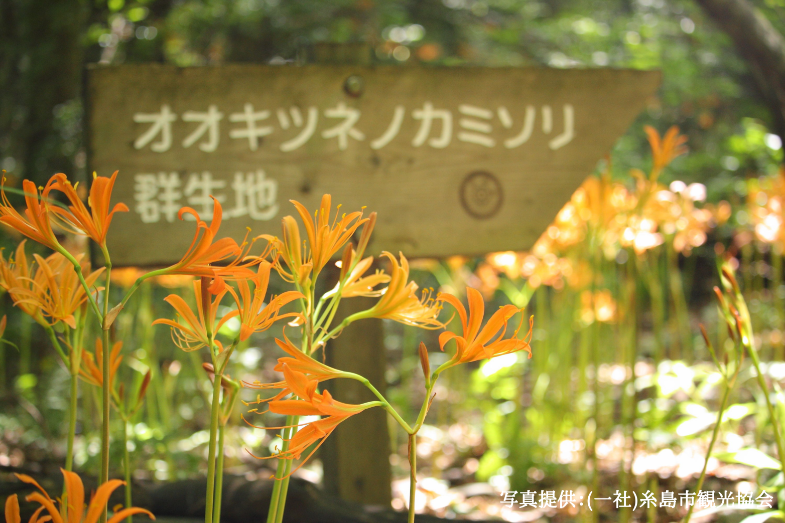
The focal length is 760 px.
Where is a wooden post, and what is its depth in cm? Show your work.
Pixel: (367, 360)
Edges: (345, 46), (367, 504)
Apparent span = sqrt((367 - 345)**2 + (504 - 46)**2) = 459 px
Physical span ~ 53.1 cm
Depth = focal length * physical span / apparent span = 760 * 53.1 / 459 = 87.9 cm
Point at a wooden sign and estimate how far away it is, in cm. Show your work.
Pixel: (355, 151)
Edges: (92, 154), (630, 123)
Apparent span = sqrt((630 - 92)**2 + (154 - 123)**2) = 539 px
Physical span ~ 59.5 cm
Depth = focal length * physical span / apparent span = 760 * 59.5 / 539 = 83.9 cm
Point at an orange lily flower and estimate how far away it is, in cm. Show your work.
Pixel: (311, 409)
Edges: (282, 458), (326, 390)
Apparent span = sqrt((326 - 282)**2 + (458 - 390)**2) = 81 px
Physical span ~ 4.8 cm
Depth = focal length * physical span / apparent span = 760 * 4.8 / 81 = 45.0 cm
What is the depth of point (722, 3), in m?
1.256
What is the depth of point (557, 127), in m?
0.898
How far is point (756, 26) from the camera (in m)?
1.240
